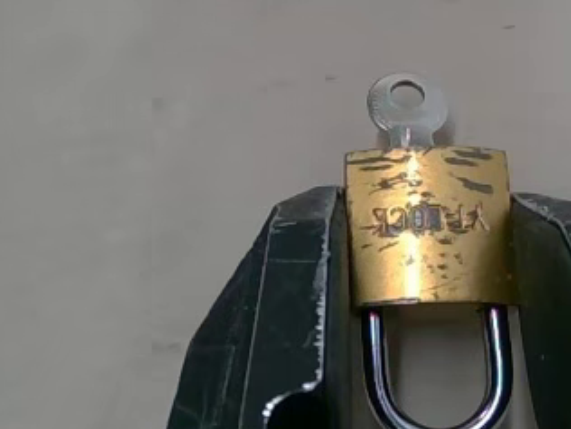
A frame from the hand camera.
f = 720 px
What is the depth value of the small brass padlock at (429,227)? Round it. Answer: Its depth is about 4 inches.
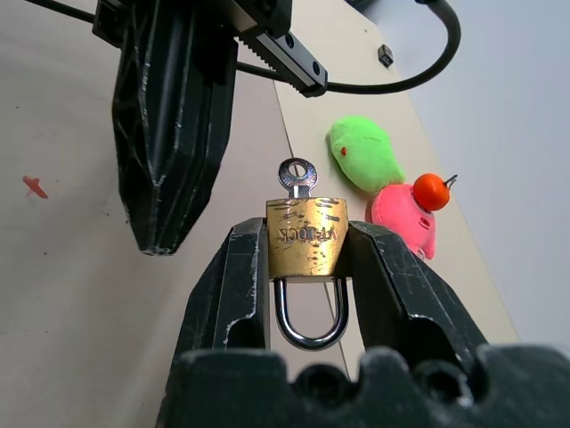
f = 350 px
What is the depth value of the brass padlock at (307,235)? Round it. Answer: Its depth is about 4 inches.
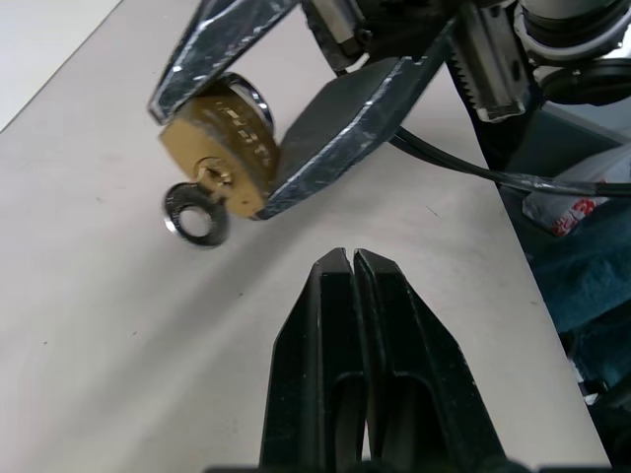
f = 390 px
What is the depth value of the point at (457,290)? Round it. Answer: Its depth is about 10 inches.
